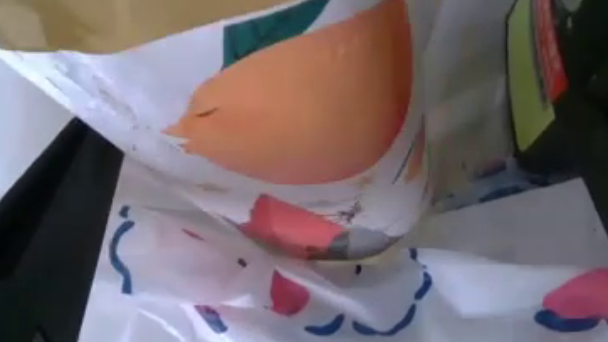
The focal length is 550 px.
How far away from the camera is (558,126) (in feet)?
0.430

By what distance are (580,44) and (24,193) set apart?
111mm

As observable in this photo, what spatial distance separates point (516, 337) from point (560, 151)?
0.167 ft

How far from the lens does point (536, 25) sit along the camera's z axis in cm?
14.3

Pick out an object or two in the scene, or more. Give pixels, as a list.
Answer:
- bag (318,305)

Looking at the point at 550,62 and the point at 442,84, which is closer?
the point at 550,62

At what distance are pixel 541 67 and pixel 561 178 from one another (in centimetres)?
3.7

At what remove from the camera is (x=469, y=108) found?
0.597 feet

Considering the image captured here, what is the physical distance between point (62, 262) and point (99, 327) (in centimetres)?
5.6

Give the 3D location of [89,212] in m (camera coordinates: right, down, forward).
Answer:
(-0.039, 0.007, 0.099)

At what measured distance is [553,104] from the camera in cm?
13.2

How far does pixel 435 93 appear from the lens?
0.186 meters

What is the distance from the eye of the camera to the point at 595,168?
4.26 inches

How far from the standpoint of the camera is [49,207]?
8.5 centimetres

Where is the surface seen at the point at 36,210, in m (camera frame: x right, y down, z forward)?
(-0.041, 0.006, 0.084)

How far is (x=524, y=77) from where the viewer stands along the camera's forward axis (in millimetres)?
158

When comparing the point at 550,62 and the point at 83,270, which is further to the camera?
the point at 550,62
